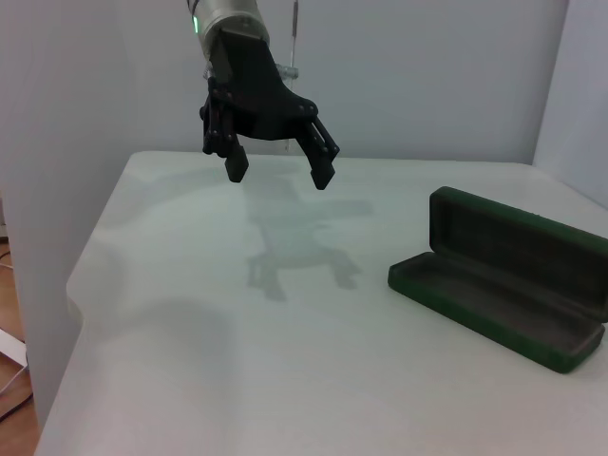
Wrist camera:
Prompt: Distance from the case at pixel <503, 286> to pixel <138, 335>? (in inches) A rough figure will do.
Response: 13

Prompt: Of the two, the case at pixel <503, 286> and pixel <302, 50>, which is closest to the camera?
Response: case at pixel <503, 286>

Prompt: How far does pixel <426, 121> lie from the point of view of this shot? (in inches) A rough figure will do.
Response: 36

Prompt: Tell me if pixel <35, 270> is nearer to the camera than 24 inches. Yes or no?
Response: No

Prompt: What's the length of the vector from pixel <35, 270> to pixel <454, 32>? (in inches) A rough figure will do.
Response: 29

Prompt: Distance to pixel <556, 125> exceeds distance to pixel <138, 335> by how much? (in inches) A rough figure will do.
Response: 19

Prompt: Checking: how far is pixel <556, 125> from pixel <302, 50>? (in inches) A rough figure will do.
Response: 16

